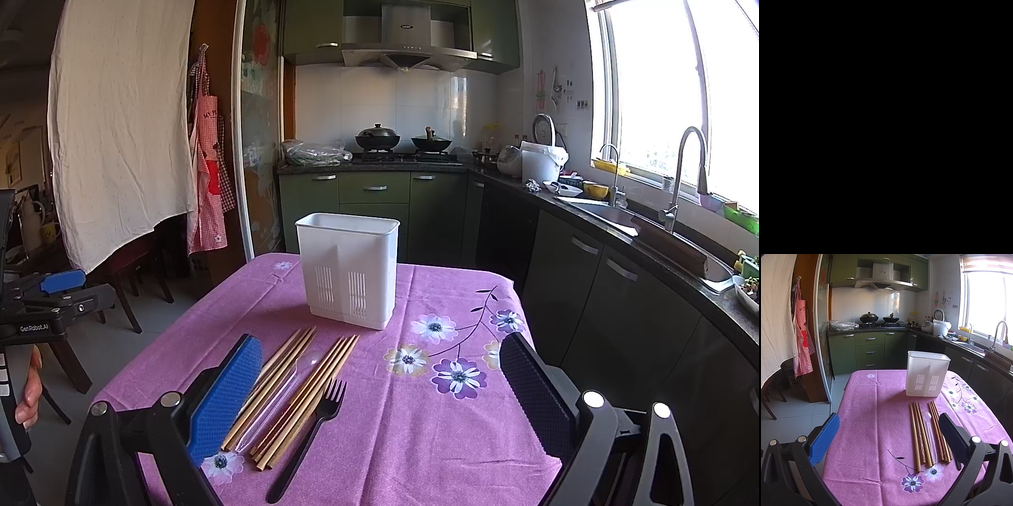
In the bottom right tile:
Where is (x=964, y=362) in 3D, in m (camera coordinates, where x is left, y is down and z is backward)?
(-0.729, -0.172, -0.949)

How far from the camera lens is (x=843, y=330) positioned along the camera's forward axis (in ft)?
5.21

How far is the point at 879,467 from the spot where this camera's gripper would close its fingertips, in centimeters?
18.1

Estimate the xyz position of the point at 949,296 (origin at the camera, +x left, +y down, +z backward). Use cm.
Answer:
(-101.6, -138.3, -139.7)

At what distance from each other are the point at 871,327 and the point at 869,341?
0.26 metres

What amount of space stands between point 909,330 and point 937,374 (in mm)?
1657

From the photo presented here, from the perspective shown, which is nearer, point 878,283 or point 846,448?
point 846,448

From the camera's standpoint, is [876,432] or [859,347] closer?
[876,432]

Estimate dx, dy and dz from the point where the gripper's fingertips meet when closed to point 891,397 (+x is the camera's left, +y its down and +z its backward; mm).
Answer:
(-15, 28, -306)

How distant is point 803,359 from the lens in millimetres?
958

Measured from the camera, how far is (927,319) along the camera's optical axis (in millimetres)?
1954

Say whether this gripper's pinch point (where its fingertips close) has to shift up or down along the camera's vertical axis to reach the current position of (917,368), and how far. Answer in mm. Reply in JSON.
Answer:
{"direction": "up", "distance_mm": 75}

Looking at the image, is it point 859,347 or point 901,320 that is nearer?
point 859,347

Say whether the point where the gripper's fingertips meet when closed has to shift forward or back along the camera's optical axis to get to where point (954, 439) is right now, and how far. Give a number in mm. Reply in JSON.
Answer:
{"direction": "back", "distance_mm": 56}

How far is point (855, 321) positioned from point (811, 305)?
4.019 ft

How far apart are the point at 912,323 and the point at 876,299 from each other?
0.84 metres

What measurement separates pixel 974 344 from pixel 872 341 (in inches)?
60.01

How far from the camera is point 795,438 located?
2.851ft

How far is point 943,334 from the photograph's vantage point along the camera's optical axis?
4.413ft

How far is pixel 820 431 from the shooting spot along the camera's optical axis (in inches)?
3.07

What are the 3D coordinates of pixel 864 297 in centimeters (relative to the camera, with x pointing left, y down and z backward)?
(41.8, -155.3, -182.4)

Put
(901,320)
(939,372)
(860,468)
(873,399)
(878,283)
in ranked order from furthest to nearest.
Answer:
1. (901,320)
2. (878,283)
3. (873,399)
4. (939,372)
5. (860,468)

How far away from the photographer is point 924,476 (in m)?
0.19

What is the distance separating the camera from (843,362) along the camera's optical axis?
181.6cm

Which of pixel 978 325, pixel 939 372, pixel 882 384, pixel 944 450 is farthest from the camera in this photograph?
pixel 978 325

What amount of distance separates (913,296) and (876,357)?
63.83 inches

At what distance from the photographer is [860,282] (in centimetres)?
137.6
